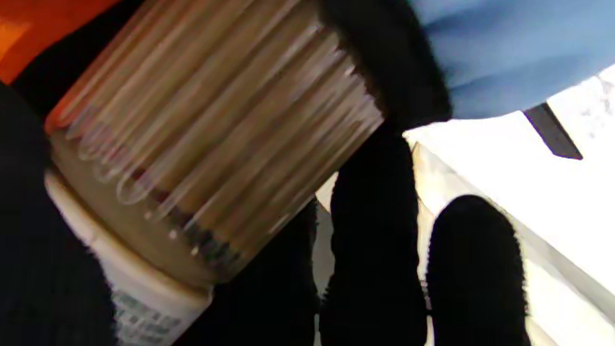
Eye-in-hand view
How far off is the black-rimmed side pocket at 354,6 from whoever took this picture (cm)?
9.6 cm.
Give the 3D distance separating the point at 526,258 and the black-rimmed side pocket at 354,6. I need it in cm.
59.2 cm.
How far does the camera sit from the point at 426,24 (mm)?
102 mm.
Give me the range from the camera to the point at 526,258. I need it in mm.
619 mm.
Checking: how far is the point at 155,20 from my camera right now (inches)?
3.7 in.
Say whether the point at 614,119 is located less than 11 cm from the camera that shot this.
No.
